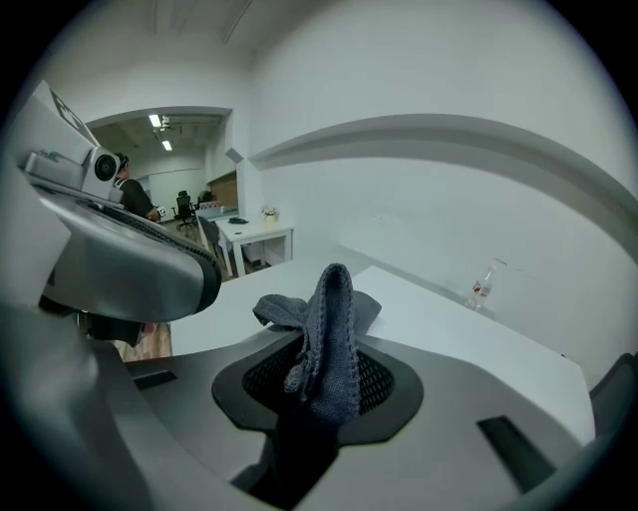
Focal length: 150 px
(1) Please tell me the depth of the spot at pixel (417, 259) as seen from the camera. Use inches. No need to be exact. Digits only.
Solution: 28
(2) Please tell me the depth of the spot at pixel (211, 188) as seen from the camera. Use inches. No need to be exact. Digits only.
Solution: 173
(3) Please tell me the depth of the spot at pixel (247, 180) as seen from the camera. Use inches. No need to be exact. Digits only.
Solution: 64
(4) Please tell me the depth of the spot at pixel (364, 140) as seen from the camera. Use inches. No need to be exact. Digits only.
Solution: 28
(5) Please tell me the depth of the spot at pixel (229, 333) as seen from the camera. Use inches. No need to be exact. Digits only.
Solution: 14
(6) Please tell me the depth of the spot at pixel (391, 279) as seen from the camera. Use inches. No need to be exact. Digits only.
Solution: 9
